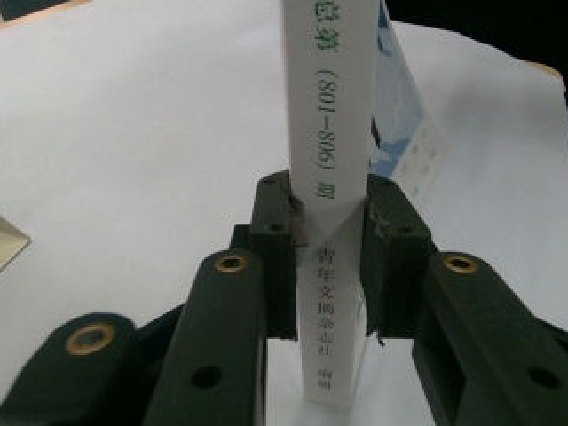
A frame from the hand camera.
- How far from the camera would you say the spot at x=157, y=94 is? Spell it out.
- twenty-nine centimetres
- Find the real distance, not the image one, between the spot at x=393, y=187 and the spot at x=107, y=261. Spell it out.
- fourteen centimetres
- Give me the depth of the spot at x=378, y=371. Spell it out.
- fifteen centimetres
- Please tell me the depth of the spot at x=393, y=187 as seen from the camera. Spell it out.
- ten centimetres
- How far off is the spot at x=332, y=64 from the spot at x=331, y=270? Spell it out.
- five centimetres
- How far do you reckon the spot at x=316, y=123 is from the spot at x=157, y=94? Spell it out.
- twenty-four centimetres
- Depth of the spot at x=331, y=270 from the viewer? Spell it out.
- ten centimetres
- Could you check if the spot at x=107, y=261 is closer to the camera than 10 centimetres? Yes or no?
- no
